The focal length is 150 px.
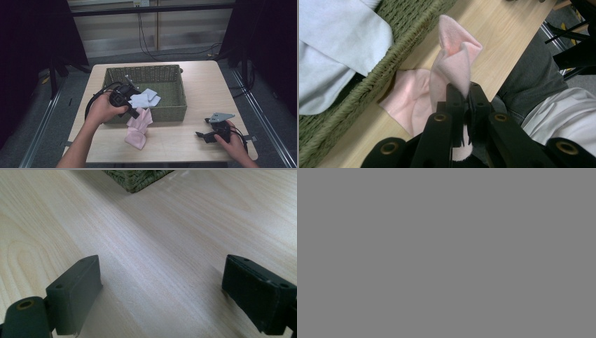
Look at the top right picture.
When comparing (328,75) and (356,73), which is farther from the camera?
(356,73)

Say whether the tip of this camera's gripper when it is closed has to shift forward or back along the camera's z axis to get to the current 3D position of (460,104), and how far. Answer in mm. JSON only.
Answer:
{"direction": "back", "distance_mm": 30}

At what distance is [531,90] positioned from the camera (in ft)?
1.353

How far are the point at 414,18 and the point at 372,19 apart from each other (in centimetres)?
6.2

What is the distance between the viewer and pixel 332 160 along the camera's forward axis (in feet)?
0.680

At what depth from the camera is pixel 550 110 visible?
37.1cm

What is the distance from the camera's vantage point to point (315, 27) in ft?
0.574

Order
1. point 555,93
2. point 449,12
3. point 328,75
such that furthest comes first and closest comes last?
point 555,93, point 449,12, point 328,75

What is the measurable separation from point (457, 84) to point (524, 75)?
368 mm

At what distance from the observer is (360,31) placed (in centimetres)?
19.8

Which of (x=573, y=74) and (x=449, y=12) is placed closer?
(x=449, y=12)

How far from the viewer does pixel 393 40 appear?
23.0cm

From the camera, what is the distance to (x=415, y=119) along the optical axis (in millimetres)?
232

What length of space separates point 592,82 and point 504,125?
1.856 m

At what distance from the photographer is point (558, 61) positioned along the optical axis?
509 mm

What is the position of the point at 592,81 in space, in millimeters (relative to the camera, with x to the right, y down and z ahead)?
(1327, -24, 1387)

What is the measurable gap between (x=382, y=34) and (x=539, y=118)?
390 millimetres

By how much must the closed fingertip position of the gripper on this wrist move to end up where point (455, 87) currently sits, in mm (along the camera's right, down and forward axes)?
(-4, -5, -3)

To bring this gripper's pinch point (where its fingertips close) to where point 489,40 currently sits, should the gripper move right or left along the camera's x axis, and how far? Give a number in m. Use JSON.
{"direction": "right", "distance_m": 0.071}

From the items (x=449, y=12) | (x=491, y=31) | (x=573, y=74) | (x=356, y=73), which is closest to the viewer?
(x=356, y=73)

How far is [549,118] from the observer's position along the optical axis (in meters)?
0.361

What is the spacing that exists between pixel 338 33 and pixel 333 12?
0.076ft

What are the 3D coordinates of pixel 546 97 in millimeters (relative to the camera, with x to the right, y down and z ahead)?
(268, 37, 409)

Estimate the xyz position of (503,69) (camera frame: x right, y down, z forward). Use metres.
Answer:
(0.113, -0.029, 0.306)

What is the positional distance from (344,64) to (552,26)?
4.818 feet

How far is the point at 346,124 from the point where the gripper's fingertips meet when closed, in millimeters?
122
